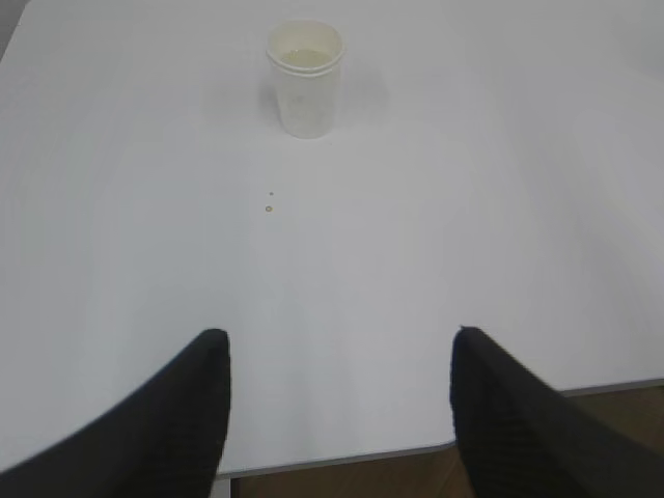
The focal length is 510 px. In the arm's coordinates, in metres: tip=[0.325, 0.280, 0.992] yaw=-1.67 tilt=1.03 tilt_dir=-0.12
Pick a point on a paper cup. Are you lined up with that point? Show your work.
Paper cup: at (305, 79)
Where the gripper would land, going straight down: below the picture
Offset right in the picture ≈ -0.021 m
Offset up in the picture ≈ 0.319 m
Picture right, in the arm's axes = (cos(yaw), sin(yaw)) = (cos(-1.67), sin(-1.67)) = (-0.099, -0.995)
Picture up, in the arm's axes = (-sin(yaw), cos(yaw)) = (0.995, -0.099)
Move = offset right × picture right + offset up × picture up = -0.021 × (-0.099, -0.995) + 0.319 × (0.995, -0.099) = (0.319, -0.011) m
New position = tip + move = (0.325, 0.280) + (0.319, -0.011) = (0.644, 0.269) m
Length of the move = √(0.319² + (-0.011)²) = 0.319 m
Lined up (within 0.02 m)? 0.319 ≥ 0.02, so no
